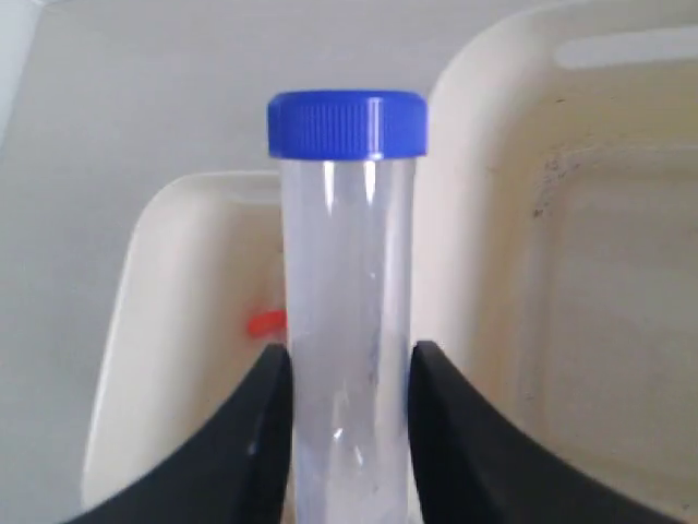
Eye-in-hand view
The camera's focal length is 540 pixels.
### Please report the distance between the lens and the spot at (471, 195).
28.8 cm

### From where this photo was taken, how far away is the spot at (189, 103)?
58.5 cm

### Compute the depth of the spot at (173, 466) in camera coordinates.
7.2 cm

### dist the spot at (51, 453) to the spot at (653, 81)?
64.8 cm

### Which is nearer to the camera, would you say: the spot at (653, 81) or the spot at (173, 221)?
the spot at (653, 81)

